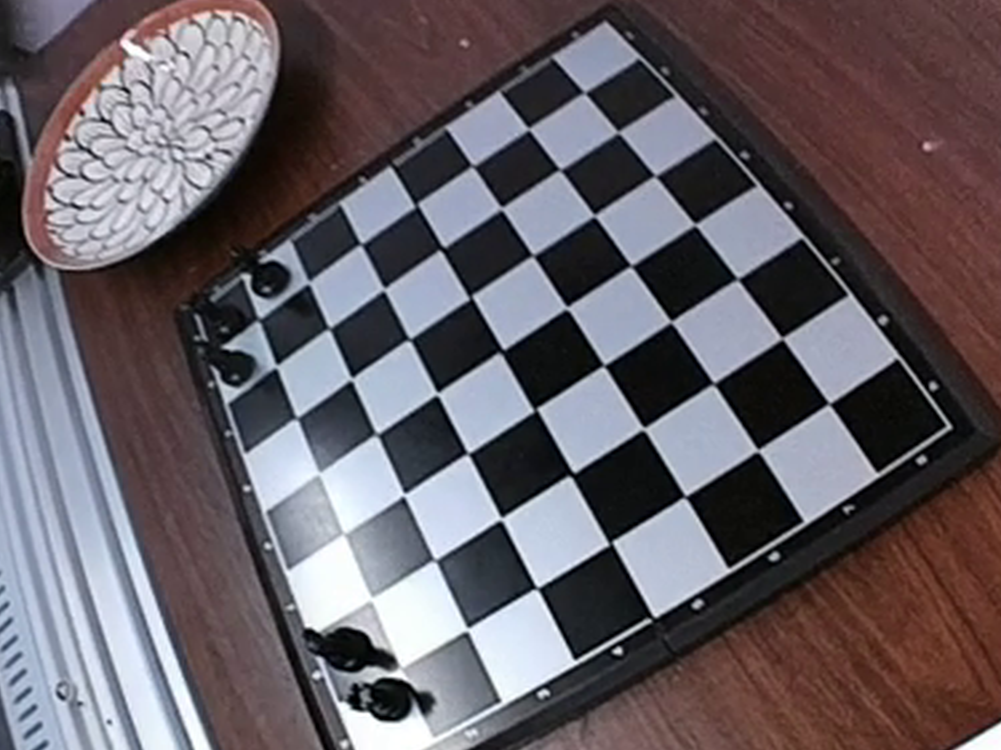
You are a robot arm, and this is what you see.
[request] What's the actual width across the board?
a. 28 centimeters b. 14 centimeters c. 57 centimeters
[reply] a
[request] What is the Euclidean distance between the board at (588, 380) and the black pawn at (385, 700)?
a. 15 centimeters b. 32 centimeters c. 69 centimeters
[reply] a
